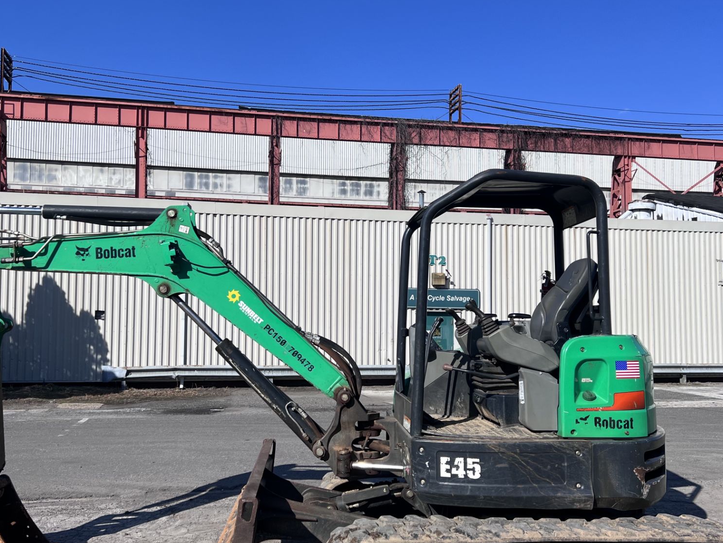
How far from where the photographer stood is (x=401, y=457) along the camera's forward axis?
4.93m

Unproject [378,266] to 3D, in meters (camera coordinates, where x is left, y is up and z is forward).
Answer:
(-0.43, 0.11, 17.81)

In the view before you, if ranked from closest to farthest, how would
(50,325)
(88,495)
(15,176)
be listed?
(88,495) → (50,325) → (15,176)

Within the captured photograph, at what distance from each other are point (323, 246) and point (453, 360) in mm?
12405

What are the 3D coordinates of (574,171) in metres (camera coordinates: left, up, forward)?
(-10.95, 5.11, 37.18)

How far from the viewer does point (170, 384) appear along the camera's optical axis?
1674 centimetres

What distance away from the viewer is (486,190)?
5153 millimetres

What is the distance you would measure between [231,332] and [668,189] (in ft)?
94.4

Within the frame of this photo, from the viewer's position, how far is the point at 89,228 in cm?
1256

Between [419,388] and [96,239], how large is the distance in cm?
259

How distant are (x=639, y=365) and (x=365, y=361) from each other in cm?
1342

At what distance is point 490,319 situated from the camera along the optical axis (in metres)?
5.03

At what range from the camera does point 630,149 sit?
115ft

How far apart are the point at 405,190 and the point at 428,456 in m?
30.8

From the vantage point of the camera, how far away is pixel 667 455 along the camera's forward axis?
9852 mm

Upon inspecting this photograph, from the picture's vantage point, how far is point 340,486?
19.8 ft

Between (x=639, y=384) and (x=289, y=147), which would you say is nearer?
(x=639, y=384)

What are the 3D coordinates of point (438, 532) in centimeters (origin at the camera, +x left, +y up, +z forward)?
(-44, -148, 402)

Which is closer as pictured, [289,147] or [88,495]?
[88,495]

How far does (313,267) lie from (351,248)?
1.06 meters

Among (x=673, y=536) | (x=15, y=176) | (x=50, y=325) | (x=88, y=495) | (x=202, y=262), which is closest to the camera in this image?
(x=673, y=536)

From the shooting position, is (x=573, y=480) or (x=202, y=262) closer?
(x=573, y=480)

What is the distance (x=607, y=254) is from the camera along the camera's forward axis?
4.36 meters
